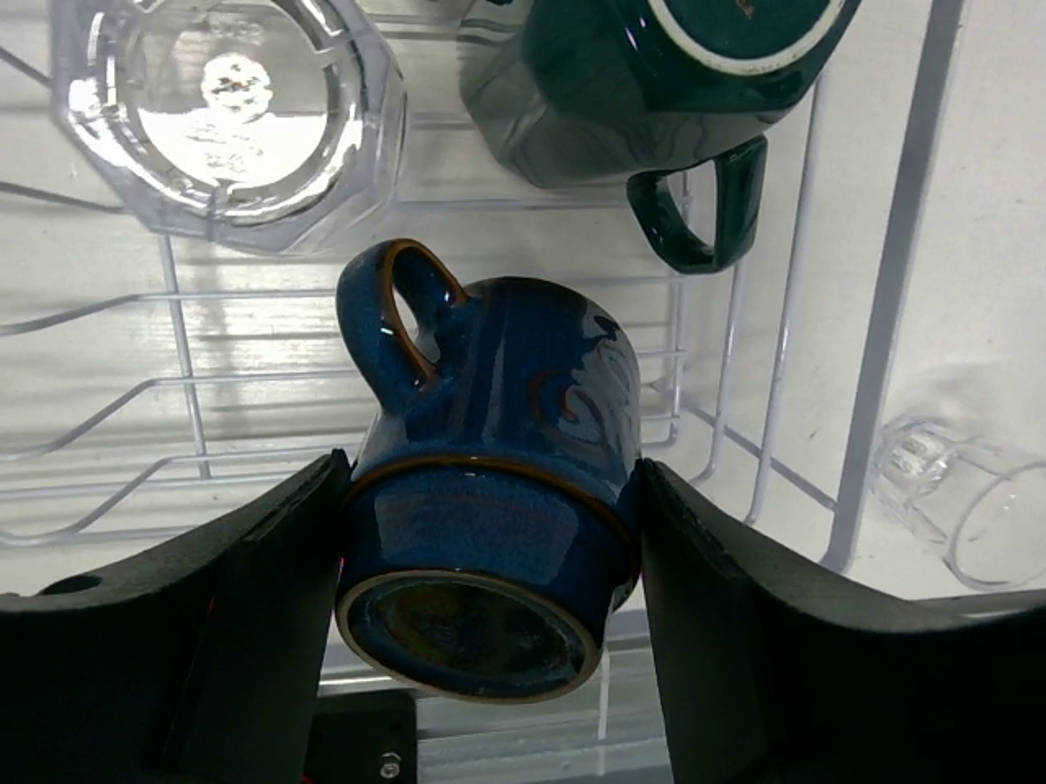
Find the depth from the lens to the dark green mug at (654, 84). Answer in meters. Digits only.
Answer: 0.128
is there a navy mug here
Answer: yes
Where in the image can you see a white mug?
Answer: no white mug visible
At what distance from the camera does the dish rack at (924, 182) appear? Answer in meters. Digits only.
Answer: 0.278
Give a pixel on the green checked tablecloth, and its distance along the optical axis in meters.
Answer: not found
